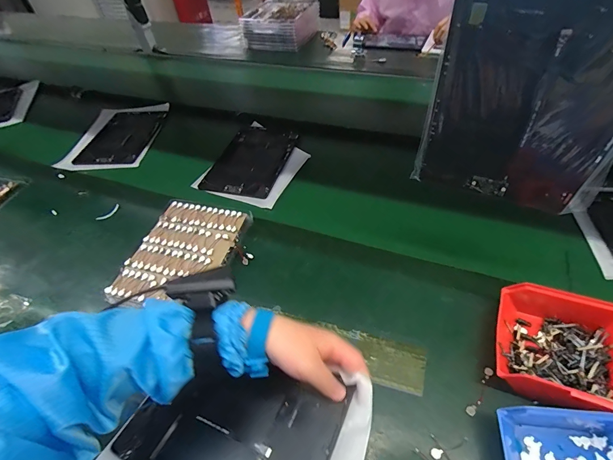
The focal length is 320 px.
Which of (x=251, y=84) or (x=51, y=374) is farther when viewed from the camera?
(x=251, y=84)

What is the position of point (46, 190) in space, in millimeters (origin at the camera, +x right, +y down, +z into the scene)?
(-578, -87, 736)

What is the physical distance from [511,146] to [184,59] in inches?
49.37

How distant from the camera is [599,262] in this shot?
48.2 cm

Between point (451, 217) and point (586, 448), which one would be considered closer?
point (586, 448)

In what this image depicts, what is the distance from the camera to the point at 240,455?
31.0cm

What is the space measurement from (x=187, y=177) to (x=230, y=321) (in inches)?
18.42

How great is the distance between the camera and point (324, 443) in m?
0.295

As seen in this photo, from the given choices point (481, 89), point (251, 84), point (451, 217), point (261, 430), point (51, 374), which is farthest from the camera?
point (251, 84)

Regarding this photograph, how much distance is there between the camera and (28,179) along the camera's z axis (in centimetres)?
75.1

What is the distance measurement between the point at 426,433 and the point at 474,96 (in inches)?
14.26

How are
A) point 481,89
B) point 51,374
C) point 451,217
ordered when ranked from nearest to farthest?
point 51,374 < point 481,89 < point 451,217

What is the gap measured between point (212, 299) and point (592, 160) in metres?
0.384

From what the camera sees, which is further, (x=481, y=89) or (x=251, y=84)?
(x=251, y=84)

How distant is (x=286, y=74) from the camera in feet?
3.877

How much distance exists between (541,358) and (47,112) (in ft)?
4.475

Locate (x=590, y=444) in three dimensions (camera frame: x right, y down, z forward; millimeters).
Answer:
(306, 231, 337)

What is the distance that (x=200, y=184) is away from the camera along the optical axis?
27.04 inches

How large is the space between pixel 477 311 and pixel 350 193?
0.303 metres

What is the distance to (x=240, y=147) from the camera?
77.1cm

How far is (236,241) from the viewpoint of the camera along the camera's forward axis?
54.2 cm

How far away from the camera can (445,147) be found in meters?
0.358

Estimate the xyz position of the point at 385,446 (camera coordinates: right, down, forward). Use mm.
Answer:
(89, 243, 357)
